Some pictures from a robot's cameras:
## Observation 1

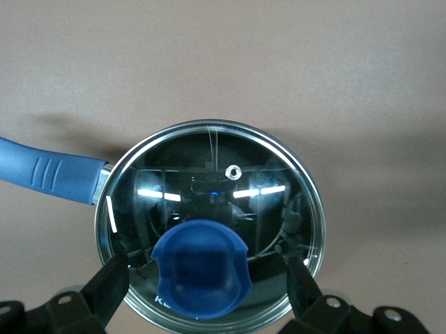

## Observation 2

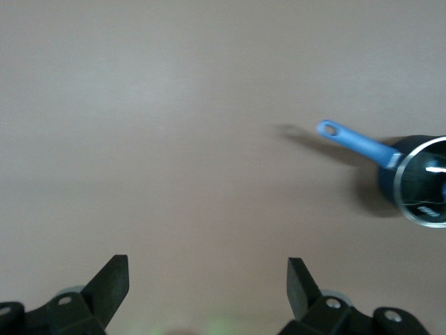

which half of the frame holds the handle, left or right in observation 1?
Left.
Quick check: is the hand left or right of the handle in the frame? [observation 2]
Left.
